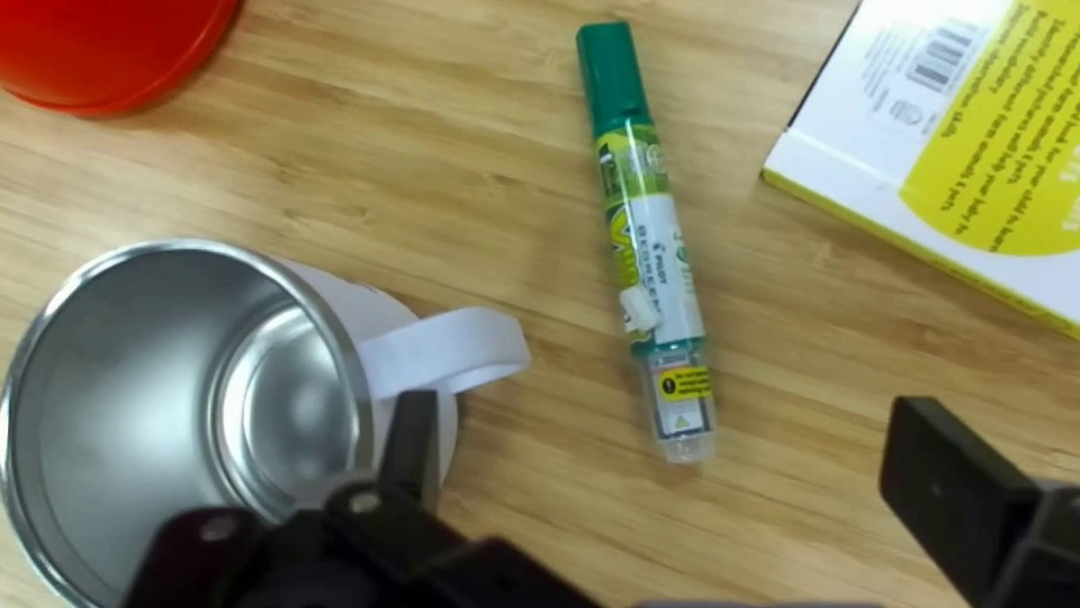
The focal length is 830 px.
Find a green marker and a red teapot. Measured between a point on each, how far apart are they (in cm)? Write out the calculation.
Green marker: pixel (660, 315), depth ≈ 23.8 cm
Red teapot: pixel (75, 0), depth ≈ 24.0 cm
Offset in the image plane ≈ 19.2 cm
Depth offset = 24.0 - 23.8 = 0.2 cm
Distance = sqrt(offset in the image plane^2 + depth offset^2) = sqrt(19.2^2 + 0.2^2) = 19.2 cm
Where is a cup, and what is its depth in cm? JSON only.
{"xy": [210, 372], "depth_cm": 27.0}
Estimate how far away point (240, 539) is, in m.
0.10
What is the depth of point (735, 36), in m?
0.26
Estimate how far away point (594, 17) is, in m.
0.27
